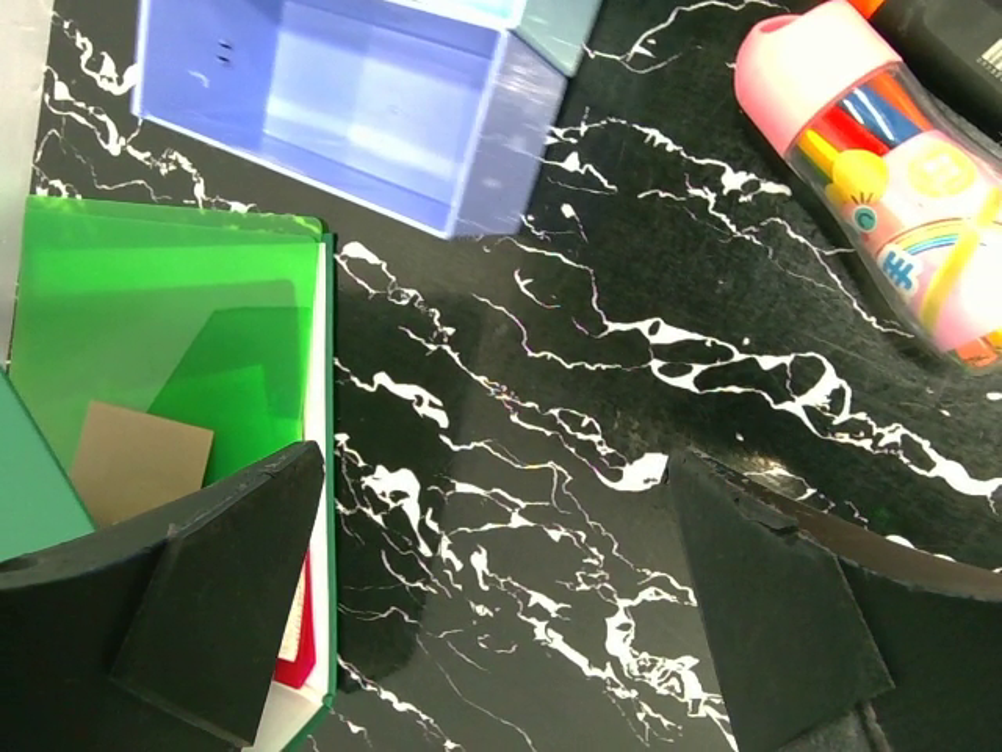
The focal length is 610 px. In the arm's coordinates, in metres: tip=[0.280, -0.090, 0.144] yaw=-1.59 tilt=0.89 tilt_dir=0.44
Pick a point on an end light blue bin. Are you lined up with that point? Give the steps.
End light blue bin: pixel (415, 113)
Where the gripper would land if lowered vertically: (646, 401)
Offset right in the picture: about -0.118 m
Offset up in the picture: about 0.136 m
Picture right, in the arm's axes = (cos(yaw), sin(yaw)) = (cos(-1.59), sin(-1.59)) = (-0.019, -1.000)
Picture up, in the arm's axes = (-sin(yaw), cos(yaw)) = (1.000, -0.019)
Move = offset right * picture right + offset up * picture up = -0.118 * (-0.019, -1.000) + 0.136 * (1.000, -0.019) = (0.138, 0.115) m
Target = tip + move = (0.280, -0.090) + (0.138, 0.115) = (0.418, 0.025) m
Distance to move = sqrt(0.138^2 + 0.115^2) = 0.180 m
Lined up (within 0.02 m)? 0.180 >= 0.02, so no
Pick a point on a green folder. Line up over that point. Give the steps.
Green folder: pixel (168, 312)
Where the gripper would land if lowered vertically: (646, 401)
Offset right in the picture: about -0.322 m
Offset up in the picture: about 0.037 m
Picture right, in the arm's axes = (cos(yaw), sin(yaw)) = (cos(-1.59), sin(-1.59)) = (-0.019, -1.000)
Picture up, in the arm's axes = (-sin(yaw), cos(yaw)) = (1.000, -0.019)
Move = offset right * picture right + offset up * picture up = -0.322 * (-0.019, -1.000) + 0.037 * (1.000, -0.019) = (0.043, 0.321) m
Target = tip + move = (0.280, -0.090) + (0.043, 0.321) = (0.323, 0.231) m
Distance to move = sqrt(0.043^2 + 0.321^2) = 0.324 m
Lined up before the move (within 0.02 m)? 0.324 >= 0.02, so no
